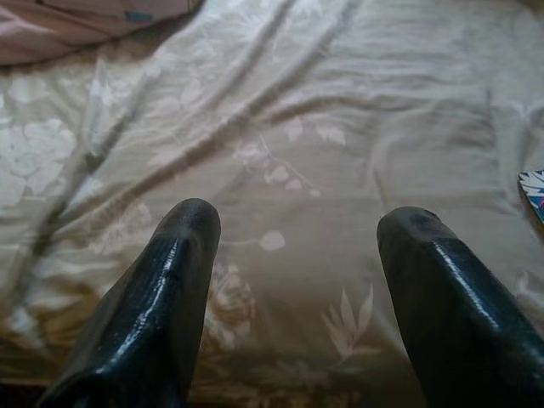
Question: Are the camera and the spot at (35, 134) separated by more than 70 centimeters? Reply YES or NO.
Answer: NO.

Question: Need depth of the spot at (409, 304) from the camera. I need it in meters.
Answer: About 0.084 meters.

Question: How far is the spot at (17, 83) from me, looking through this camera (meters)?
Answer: About 0.424 meters.

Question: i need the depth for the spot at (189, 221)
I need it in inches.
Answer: About 3.4 inches.

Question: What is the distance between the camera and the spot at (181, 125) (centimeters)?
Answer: About 39.2 centimeters.

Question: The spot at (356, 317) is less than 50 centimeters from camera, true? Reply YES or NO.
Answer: YES.

